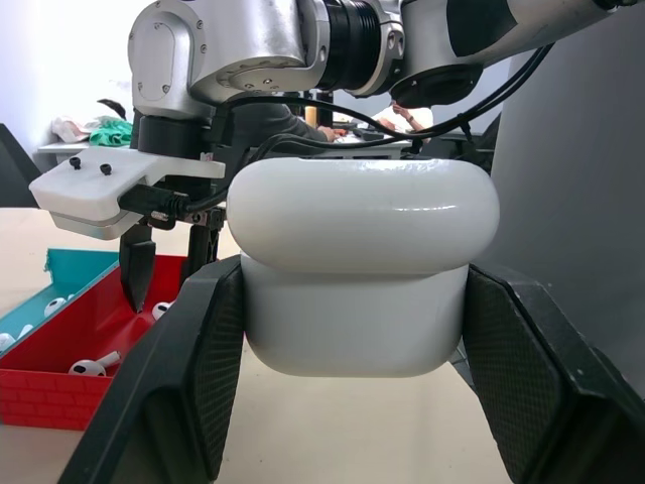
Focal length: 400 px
Q1. How broad is the case?
A: 0.181 m
B: 0.025 m
C: 0.048 m
D: 0.093 m
A1. C

